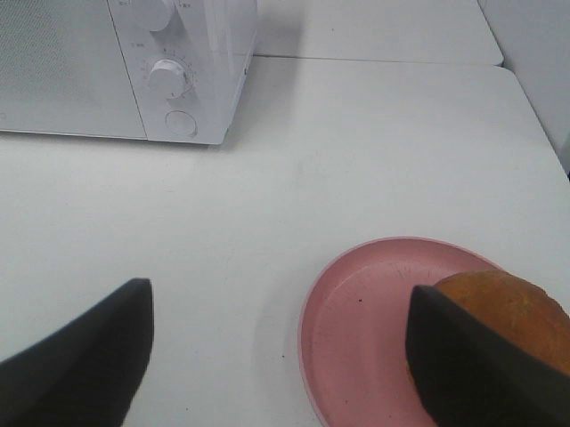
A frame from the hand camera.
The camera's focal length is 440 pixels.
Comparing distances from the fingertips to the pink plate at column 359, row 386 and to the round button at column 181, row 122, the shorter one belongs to the pink plate.
